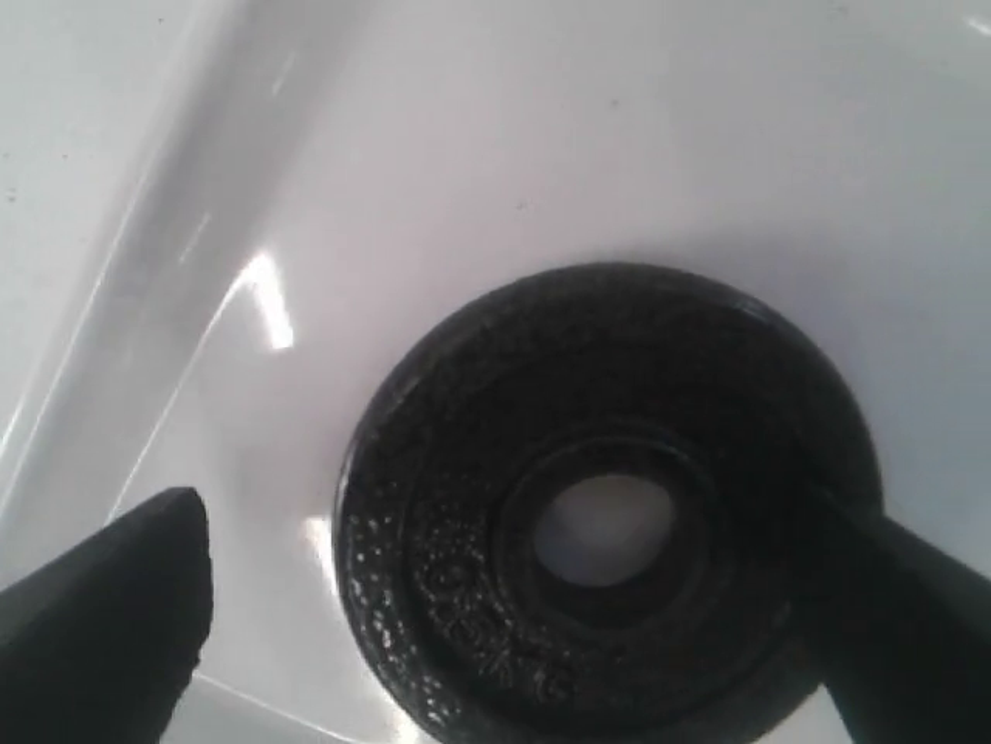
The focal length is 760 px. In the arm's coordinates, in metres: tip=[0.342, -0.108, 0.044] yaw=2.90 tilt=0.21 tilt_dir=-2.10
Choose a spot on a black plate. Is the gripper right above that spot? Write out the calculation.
Black plate: pixel (466, 513)
Where the gripper would land: (500, 522)
Error right in the image ≈ -0.006 m
Error up in the image ≈ 0.002 m
Image right, in the arm's axes = (cos(yaw), sin(yaw)) = (cos(2.90), sin(2.90)) = (-0.971, 0.239)
Image up, in the arm's axes = (-sin(yaw), cos(yaw)) = (-0.239, -0.971)
Move = error right × image right + error up × image up = -0.006 × (-0.971, 0.239) + 0.002 × (-0.239, -0.971) = (0.005, -0.003) m
Target = tip + move = (0.342, -0.108) + (0.005, -0.003) = (0.347, -0.111) m
Length of the move = √(0.005² + (-0.003)²) = 0.006 m
Lined up (within 0.02 m)? 0.006 < 0.02, so yes
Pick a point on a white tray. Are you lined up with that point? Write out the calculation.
White tray: pixel (466, 155)
Where the gripper would land: (500, 522)
Error right in the image ≈ -0.006 m
Error up in the image ≈ 0.060 m
Image right, in the arm's axes = (cos(yaw), sin(yaw)) = (cos(2.90), sin(2.90)) = (-0.971, 0.239)
Image up, in the arm's axes = (-sin(yaw), cos(yaw)) = (-0.239, -0.971)
Move = error right × image right + error up × image up = -0.006 × (-0.971, 0.239) + 0.060 × (-0.239, -0.971) = (-0.009, -0.060) m
Target = tip + move = (0.342, -0.108) + (-0.009, -0.060) = (0.333, -0.168) m
Length of the move = √((-0.009)² + (-0.060)²) = 0.061 m
Lined up (within 0.02 m)? 0.061 ≥ 0.02, so no
